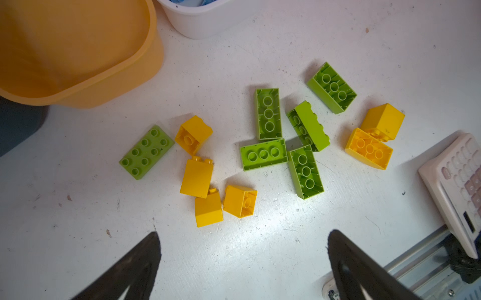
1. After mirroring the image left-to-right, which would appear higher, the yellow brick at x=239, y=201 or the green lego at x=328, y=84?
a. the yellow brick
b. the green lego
b
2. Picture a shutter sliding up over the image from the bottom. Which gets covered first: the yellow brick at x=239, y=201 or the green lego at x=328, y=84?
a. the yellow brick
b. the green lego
a
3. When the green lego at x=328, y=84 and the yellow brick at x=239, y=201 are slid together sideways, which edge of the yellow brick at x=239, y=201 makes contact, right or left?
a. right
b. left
a
